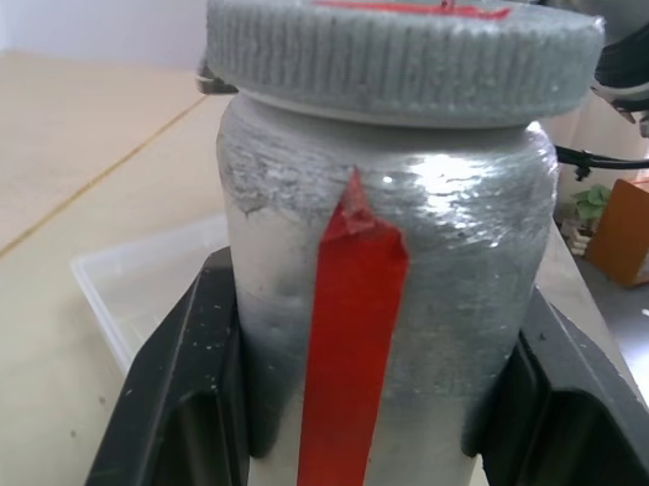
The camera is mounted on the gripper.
which is nearer, point (407, 430) or point (105, 176)
point (407, 430)

depth from camera for point (391, 443)
In centimetres, please.
6.9

Distance of point (542, 349) from the lens, in centimetres?
6.7

Could you check if point (258, 144) is closer to the camera than 9 cm? Return a boolean.
true

Guess how far point (255, 207) is from the lens. In centimetres, please.
6.0

Is point (434, 471) out past 5 cm from the camera? Return a boolean.
true

